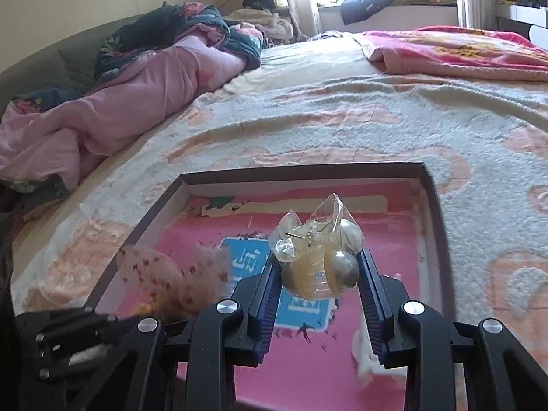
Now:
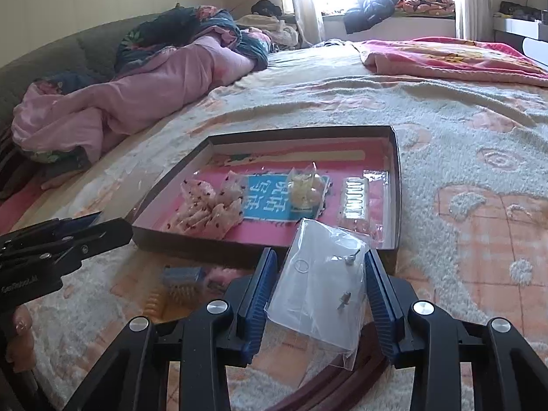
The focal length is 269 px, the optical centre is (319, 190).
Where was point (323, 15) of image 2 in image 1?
[319, 6]
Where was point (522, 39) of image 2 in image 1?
[529, 27]
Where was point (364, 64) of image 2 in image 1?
[369, 59]
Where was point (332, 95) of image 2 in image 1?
[335, 104]
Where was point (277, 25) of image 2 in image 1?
[270, 19]
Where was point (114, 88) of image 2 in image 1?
[88, 104]
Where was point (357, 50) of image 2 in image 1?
[358, 42]
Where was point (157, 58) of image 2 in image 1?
[134, 66]
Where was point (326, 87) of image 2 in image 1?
[328, 92]
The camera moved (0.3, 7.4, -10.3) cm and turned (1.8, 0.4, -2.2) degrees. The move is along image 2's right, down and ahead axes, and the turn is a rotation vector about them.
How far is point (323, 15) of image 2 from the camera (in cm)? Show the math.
In image 1: (319, 6)
Lens distortion: too large to triangulate
Depth by eye: about 236.7 cm
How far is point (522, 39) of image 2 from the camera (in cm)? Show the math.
In image 1: (529, 27)
Lens distortion: too large to triangulate
Depth by eye: about 153.4 cm
